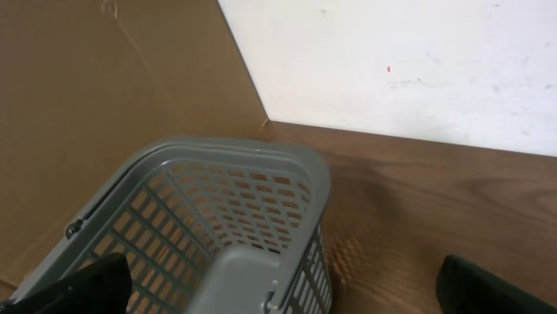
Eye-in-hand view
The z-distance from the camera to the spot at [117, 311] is 9.0 cm.
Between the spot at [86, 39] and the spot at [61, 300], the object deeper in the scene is the spot at [86, 39].
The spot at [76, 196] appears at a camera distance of 52.5 cm.
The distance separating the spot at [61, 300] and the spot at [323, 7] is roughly 61.5 cm.
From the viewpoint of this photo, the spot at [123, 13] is 53.7 cm away.
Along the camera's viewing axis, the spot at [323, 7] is 58.9 cm out.
